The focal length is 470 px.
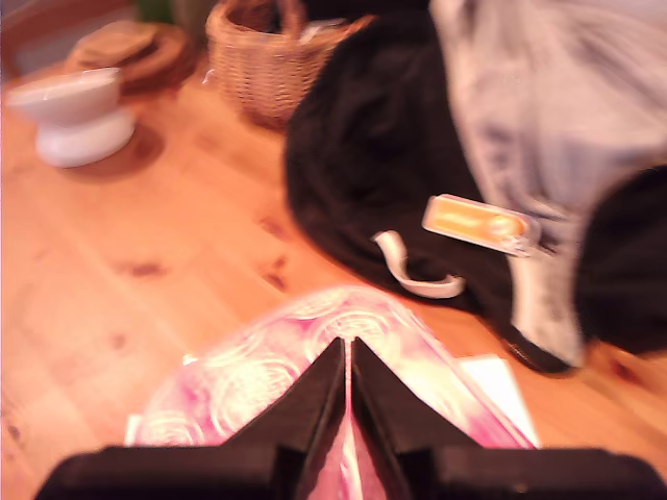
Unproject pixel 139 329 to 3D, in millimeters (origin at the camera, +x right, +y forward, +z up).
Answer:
(-181, 426, -69)

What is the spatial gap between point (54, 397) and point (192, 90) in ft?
1.699

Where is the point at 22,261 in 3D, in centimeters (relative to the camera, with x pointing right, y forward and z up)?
(-33.3, 49.6, -1.0)

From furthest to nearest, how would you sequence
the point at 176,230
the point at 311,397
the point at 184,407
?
1. the point at 176,230
2. the point at 184,407
3. the point at 311,397

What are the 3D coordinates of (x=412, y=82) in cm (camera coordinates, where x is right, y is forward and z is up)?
(7.1, 46.5, 16.7)

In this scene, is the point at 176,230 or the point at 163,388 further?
the point at 176,230

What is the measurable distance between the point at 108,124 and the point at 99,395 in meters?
0.385

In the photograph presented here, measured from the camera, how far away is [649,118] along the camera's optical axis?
0.385 metres

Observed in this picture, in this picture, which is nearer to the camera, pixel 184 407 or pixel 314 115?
pixel 184 407

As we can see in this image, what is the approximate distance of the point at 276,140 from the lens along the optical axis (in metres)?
0.634

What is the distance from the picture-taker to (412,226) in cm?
48.2

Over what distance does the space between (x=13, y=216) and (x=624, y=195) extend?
631mm

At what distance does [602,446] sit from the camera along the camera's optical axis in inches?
13.16

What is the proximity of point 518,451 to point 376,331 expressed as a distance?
0.241 meters

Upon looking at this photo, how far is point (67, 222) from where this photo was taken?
0.536 meters

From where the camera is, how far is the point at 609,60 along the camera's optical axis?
433 millimetres

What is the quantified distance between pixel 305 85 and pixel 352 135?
0.478ft

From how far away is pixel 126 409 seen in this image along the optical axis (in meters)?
0.372

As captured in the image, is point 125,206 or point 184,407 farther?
point 125,206

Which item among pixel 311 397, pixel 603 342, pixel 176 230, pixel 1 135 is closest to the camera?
pixel 311 397

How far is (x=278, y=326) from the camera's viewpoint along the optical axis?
299mm

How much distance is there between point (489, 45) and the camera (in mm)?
439

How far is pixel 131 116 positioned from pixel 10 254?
262 mm
